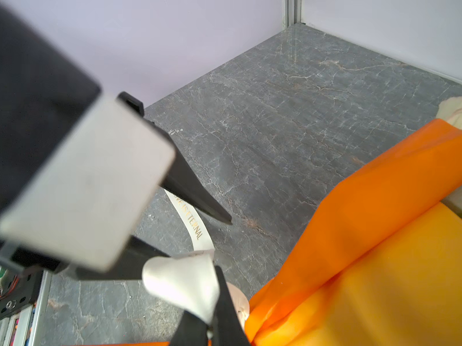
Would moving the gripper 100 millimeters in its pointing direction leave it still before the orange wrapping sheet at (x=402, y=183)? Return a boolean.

false

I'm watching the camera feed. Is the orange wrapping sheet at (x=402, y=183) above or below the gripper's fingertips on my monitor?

The orange wrapping sheet at (x=402, y=183) appears above the gripper's fingertips in the image.

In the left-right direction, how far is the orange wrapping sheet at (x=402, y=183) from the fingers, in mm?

Estimate: 152 millimeters to the right.

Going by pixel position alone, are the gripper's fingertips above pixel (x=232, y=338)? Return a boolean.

True.

